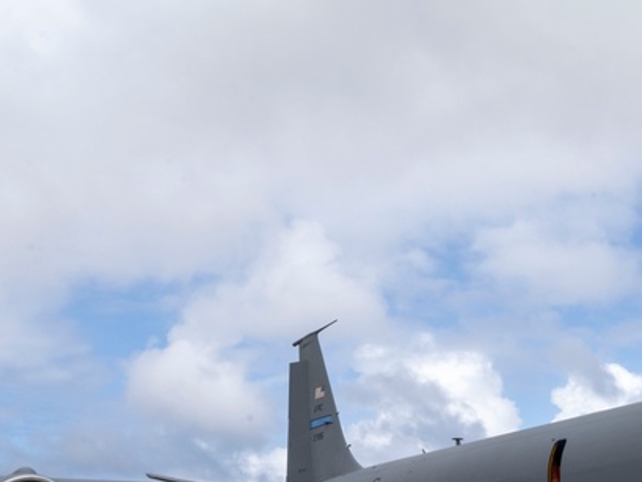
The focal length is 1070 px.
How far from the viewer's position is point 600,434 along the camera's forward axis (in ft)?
63.2

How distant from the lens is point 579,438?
19.8m

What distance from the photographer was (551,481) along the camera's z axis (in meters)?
19.9

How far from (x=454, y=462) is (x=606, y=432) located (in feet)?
18.0

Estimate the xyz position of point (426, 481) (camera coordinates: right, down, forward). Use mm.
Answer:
(2464, 5672, 24784)

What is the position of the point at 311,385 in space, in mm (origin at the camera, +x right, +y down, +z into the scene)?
(-239, 4298, 31705)

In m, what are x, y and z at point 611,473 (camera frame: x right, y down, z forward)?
(5.16, 4.17, 18.37)

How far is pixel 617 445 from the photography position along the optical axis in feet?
60.8

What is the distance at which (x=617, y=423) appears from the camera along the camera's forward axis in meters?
19.1

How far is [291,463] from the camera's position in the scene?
32.5 metres

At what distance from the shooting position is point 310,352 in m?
32.0

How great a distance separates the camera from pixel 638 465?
58.2 feet

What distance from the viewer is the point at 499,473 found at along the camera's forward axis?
21.7 metres
